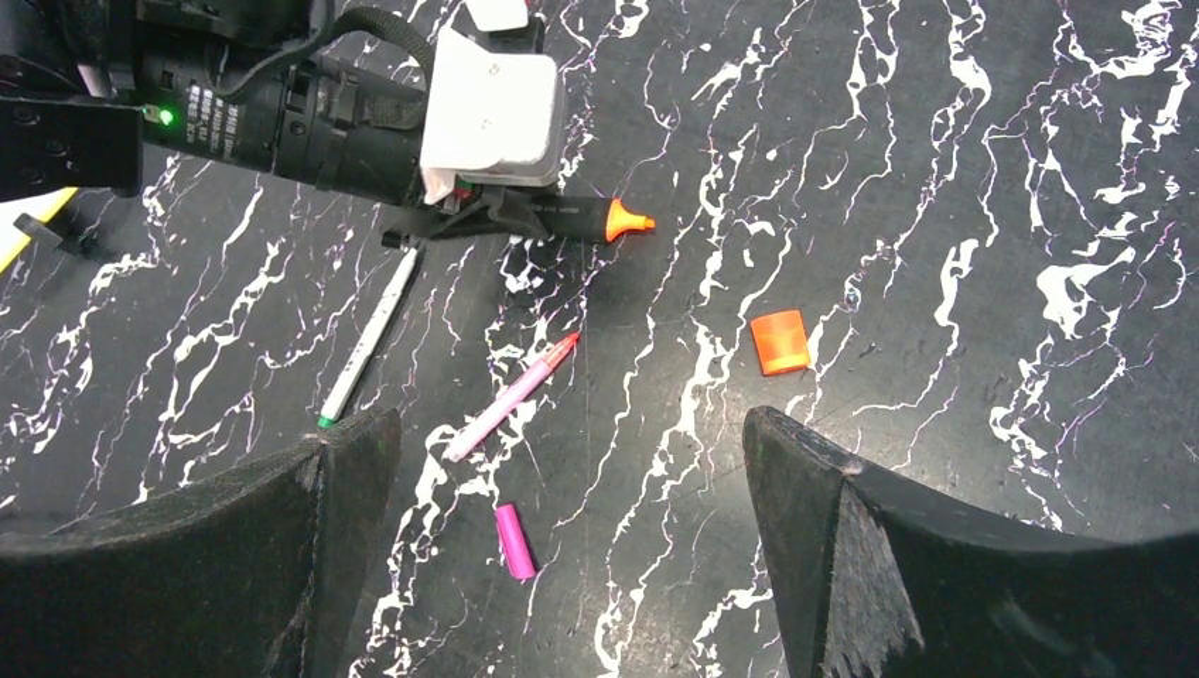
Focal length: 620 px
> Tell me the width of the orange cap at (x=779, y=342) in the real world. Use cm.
I'd estimate 2.8 cm.
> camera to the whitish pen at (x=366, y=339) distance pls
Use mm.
Around 395 mm.
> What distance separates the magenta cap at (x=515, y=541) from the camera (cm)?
It's 34.3 cm away.
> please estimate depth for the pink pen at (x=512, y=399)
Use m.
I'd say 0.364 m.
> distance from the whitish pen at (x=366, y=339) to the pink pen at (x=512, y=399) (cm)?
approx 10.9 cm
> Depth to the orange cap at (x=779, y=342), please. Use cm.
33.2 cm, roughly.
